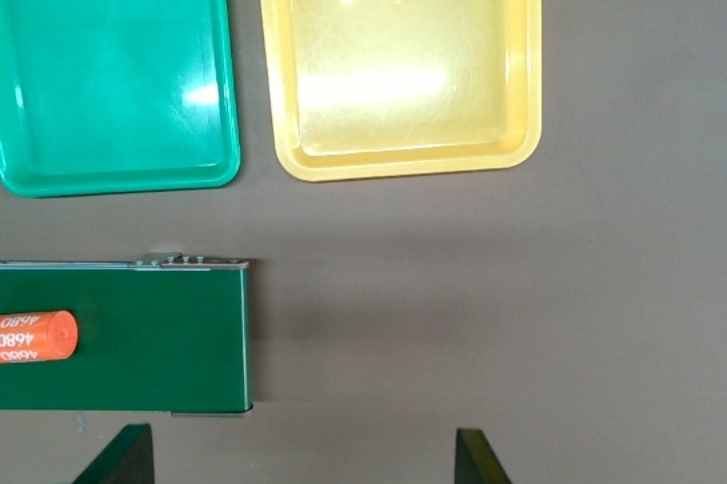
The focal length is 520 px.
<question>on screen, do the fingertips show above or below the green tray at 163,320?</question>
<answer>below</answer>
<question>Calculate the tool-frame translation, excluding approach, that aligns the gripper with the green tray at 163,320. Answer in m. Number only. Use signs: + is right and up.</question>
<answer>[-0.163, -0.047]</answer>
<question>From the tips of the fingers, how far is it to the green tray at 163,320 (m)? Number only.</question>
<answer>0.382</answer>
